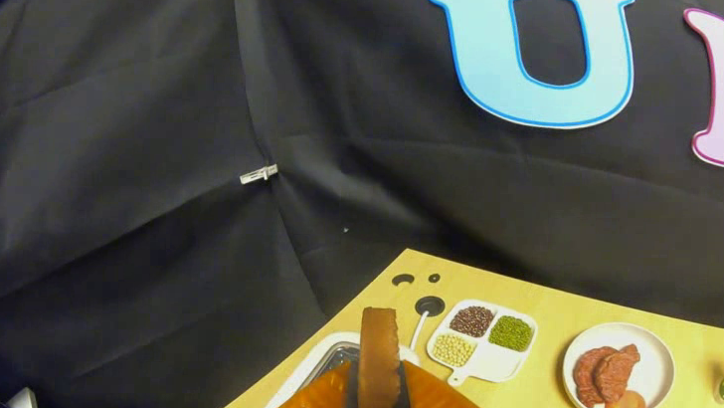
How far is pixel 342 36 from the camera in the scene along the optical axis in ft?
1.908

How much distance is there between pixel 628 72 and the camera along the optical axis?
312mm

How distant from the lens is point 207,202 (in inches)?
25.93

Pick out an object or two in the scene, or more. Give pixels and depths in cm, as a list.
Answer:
- metal tray (333, 357): 30.0 cm

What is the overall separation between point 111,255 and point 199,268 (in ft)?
0.710

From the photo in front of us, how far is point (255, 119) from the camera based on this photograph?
2.373 feet

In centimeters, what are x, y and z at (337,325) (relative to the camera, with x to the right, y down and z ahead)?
(-4.5, 24.4, 53.5)

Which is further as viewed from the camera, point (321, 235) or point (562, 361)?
point (321, 235)

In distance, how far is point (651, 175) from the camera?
359 millimetres

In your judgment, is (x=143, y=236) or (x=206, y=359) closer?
(x=143, y=236)

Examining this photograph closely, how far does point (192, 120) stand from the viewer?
1.956 ft

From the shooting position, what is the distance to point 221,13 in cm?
56.6

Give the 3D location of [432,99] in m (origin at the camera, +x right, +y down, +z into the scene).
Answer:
(0.122, -0.220, 0.552)

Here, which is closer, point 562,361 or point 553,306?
point 562,361

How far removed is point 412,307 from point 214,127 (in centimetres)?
58.5

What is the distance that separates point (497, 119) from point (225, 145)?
1.825 feet

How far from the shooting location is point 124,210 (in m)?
0.503

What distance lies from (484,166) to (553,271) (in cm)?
27.6
